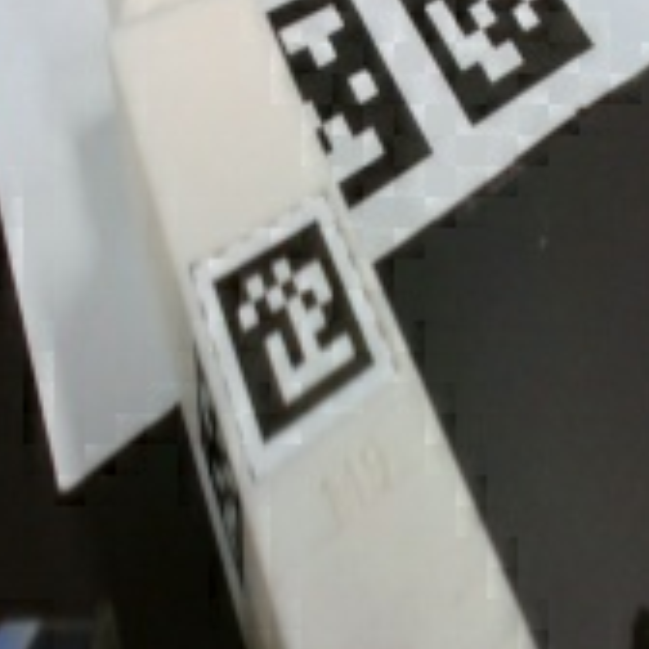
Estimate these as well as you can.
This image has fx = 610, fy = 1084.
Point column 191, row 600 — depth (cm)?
roughly 11.2 centimeters
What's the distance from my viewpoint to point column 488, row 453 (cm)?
roughly 12.9 centimeters
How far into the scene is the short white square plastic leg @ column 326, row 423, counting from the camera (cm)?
roughly 9.2 centimeters
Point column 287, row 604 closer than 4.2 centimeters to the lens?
no
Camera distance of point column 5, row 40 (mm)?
roughly 164 millimeters
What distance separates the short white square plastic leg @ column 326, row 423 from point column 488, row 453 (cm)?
roughly 5.1 centimeters
